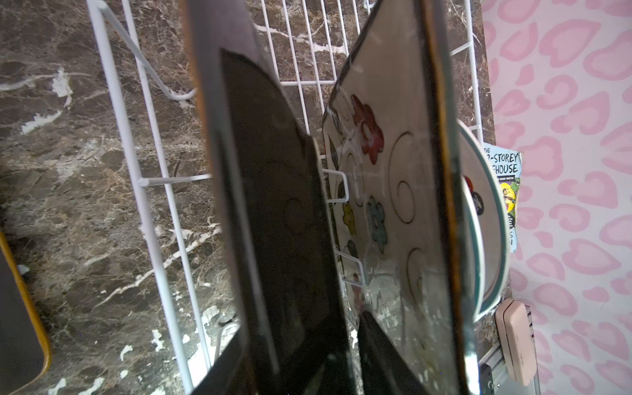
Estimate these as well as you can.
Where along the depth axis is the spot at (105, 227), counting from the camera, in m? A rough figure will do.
0.20

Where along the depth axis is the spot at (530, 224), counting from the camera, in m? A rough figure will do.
0.53

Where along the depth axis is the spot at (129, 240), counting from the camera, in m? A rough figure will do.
0.20

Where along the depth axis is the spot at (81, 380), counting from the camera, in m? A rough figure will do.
0.19

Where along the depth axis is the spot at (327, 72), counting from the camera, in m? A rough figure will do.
0.29

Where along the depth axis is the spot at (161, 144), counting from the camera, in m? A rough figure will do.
0.21

